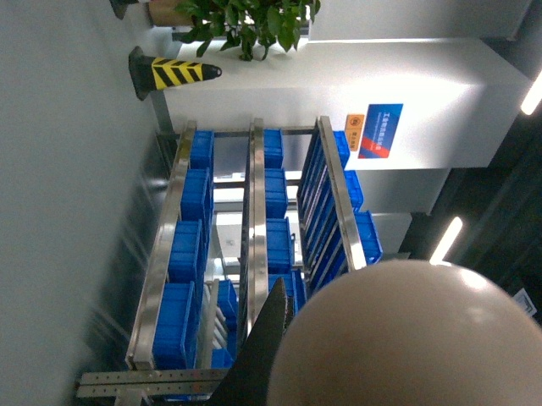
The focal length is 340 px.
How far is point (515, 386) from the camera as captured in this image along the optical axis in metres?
0.062

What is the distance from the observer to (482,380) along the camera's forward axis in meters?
0.062

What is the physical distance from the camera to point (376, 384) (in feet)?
0.206

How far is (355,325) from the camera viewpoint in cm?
7.2

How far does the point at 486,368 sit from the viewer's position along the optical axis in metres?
0.063

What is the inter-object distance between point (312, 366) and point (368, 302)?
0.018 m

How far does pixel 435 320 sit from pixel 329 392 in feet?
0.086

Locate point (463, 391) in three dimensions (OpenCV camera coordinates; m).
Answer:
(0.033, 0.033, 0.061)

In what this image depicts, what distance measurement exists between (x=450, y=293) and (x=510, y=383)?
0.019 meters

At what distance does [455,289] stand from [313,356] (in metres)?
0.034

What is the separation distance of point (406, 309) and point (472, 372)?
0.016 m

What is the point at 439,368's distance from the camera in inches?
2.47

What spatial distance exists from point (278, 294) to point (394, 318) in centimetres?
4.2

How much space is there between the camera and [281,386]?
0.238ft

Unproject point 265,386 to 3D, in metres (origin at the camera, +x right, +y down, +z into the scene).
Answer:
(-0.003, 0.039, 0.075)

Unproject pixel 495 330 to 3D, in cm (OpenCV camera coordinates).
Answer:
(4.3, 2.4, 6.7)

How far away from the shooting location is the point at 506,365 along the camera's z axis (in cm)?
6.3

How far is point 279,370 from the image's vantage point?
0.075m
